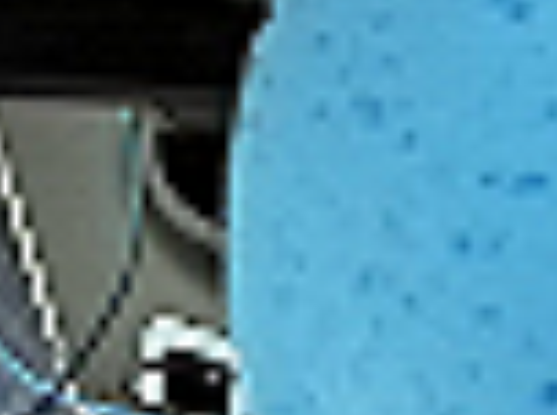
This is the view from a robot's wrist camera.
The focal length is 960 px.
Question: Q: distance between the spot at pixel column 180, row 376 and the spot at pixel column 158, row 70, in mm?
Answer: 289 mm

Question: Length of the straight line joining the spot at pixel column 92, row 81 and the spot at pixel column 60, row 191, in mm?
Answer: 325 mm

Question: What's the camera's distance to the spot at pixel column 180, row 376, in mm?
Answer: 462 mm

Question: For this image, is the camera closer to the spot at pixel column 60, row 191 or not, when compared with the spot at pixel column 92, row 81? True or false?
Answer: false

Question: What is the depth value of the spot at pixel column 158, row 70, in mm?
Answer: 195 mm

